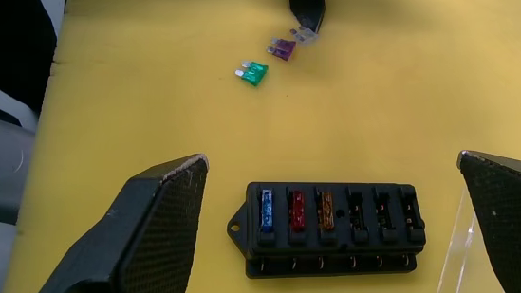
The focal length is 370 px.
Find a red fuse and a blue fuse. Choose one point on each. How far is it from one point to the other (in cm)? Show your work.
Red fuse: at (297, 210), depth ≈ 18.3 cm
Blue fuse: at (266, 193), depth ≈ 18.6 cm
Offset in the image plane ≈ 1.7 cm
Depth offset = 18.6 - 18.3 = 0.3 cm
Straight-line distance = √(offset in the image plane² + depth offset²) = √(1.7² + 0.3²) = 1.7 cm
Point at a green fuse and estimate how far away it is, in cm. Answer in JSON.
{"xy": [255, 70], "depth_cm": 25.7}
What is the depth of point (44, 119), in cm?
22.1
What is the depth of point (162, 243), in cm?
7.1
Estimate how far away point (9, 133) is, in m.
0.37
